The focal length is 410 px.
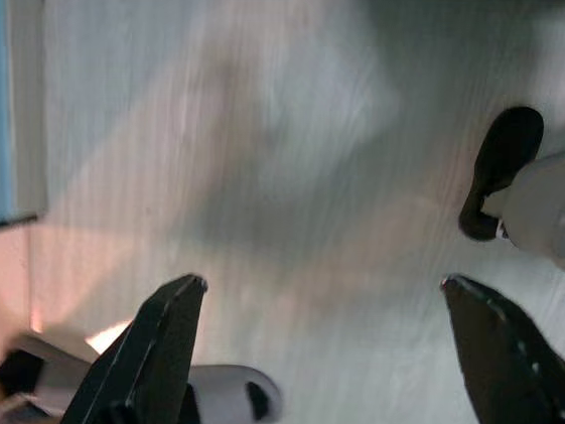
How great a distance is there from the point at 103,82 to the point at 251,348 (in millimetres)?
502

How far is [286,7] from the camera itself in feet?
1.84

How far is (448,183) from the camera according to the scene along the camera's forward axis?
0.55 metres

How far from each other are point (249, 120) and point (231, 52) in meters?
0.10

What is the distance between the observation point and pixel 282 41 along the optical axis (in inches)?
22.33

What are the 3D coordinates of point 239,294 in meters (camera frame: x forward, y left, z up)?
(0.683, 0.071, -0.138)

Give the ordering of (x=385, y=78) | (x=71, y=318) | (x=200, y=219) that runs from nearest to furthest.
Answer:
(x=385, y=78)
(x=200, y=219)
(x=71, y=318)

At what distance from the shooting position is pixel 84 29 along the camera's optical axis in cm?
65.6

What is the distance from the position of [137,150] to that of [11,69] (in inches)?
7.74

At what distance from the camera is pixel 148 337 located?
78mm

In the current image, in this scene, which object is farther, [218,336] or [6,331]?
[6,331]

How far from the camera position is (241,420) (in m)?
0.72

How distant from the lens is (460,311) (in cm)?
10.2

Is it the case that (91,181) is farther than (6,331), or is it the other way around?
(6,331)

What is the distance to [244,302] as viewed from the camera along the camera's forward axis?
2.246ft

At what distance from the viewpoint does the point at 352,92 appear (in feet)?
1.84

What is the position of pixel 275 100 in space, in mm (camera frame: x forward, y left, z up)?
(583, 9, 157)

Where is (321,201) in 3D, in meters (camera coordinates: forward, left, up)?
(0.603, -0.058, 0.015)

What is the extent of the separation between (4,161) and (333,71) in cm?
50.2

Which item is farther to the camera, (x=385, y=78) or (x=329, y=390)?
(x=329, y=390)

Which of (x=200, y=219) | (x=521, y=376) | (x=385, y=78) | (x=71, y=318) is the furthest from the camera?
(x=71, y=318)

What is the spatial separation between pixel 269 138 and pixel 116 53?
10.98 inches

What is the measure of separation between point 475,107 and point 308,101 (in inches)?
8.65
